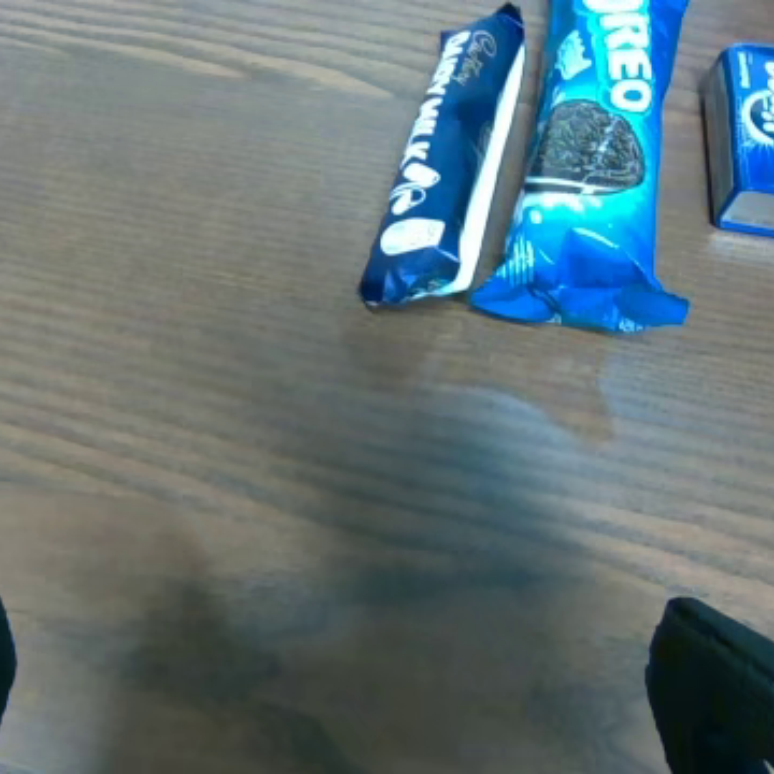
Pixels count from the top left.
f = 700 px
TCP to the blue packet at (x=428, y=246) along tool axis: 13.5 cm.
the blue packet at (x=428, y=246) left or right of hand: Right.
